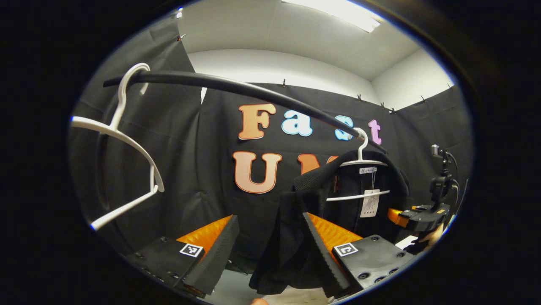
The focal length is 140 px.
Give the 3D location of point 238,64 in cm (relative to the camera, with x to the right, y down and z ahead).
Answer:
(-49.2, -162.1, 167.2)

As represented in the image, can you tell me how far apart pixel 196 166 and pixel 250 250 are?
33.12 inches

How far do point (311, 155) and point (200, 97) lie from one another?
1.13m

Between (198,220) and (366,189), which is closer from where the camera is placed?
(366,189)

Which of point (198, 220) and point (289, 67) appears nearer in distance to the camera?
point (198, 220)

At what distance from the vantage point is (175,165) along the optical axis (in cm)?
64.6

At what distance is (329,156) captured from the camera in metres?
0.88

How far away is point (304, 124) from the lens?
0.99 metres

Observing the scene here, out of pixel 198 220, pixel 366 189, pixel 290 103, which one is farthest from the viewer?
pixel 198 220

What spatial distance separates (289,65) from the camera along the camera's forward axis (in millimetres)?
1802

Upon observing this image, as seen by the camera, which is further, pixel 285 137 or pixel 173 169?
pixel 285 137

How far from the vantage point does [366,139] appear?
288mm

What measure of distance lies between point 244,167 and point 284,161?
10.55 inches

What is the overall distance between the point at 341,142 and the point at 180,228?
1.28 meters

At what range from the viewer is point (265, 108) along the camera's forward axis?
103.5cm

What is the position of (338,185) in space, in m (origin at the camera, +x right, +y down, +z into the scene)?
(0.167, 0.085, 0.284)

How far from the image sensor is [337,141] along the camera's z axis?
0.93m

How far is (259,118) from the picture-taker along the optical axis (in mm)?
997

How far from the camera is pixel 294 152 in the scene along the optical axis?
35.25 inches

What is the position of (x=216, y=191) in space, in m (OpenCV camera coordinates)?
(-0.368, 0.300, 0.866)

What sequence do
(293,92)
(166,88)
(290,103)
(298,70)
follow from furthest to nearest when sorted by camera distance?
(298,70) > (293,92) > (166,88) > (290,103)

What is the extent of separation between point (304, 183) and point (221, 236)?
0.772 feet

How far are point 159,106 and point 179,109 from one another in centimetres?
21.4
